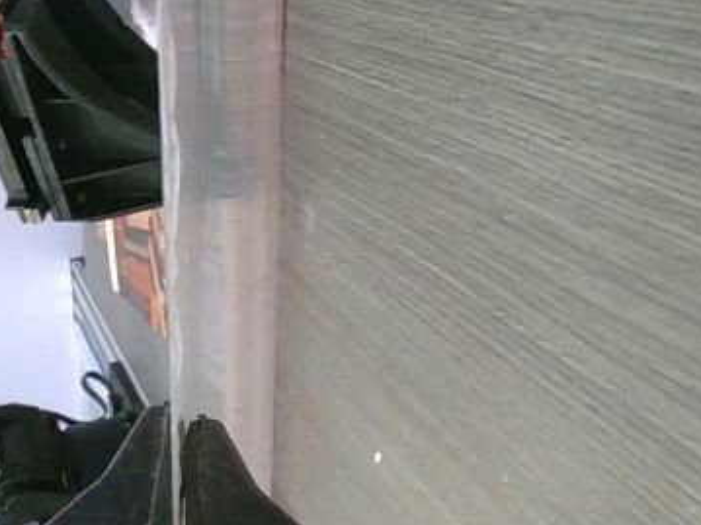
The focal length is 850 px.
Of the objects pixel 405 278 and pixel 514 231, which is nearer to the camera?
pixel 514 231

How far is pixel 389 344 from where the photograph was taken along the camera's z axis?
32.1 centimetres

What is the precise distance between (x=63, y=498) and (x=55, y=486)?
15 millimetres

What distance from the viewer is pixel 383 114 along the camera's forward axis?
30.5cm

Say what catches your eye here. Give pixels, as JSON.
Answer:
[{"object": "pane", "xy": [217, 151]}]

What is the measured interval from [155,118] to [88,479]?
40.7cm

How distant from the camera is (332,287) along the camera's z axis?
0.357 meters

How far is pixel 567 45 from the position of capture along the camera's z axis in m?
0.225

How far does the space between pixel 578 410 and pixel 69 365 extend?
2.841 ft

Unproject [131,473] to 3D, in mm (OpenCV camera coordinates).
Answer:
(-28, 27, 102)

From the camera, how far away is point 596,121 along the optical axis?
0.220m

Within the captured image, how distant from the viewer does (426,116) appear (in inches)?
11.13

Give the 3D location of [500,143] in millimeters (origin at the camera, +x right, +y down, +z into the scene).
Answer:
(41, -33, 252)

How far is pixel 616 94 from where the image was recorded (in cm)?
21.4

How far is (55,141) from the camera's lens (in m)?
0.340

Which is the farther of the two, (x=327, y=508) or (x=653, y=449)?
(x=327, y=508)

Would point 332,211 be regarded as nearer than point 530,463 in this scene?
No
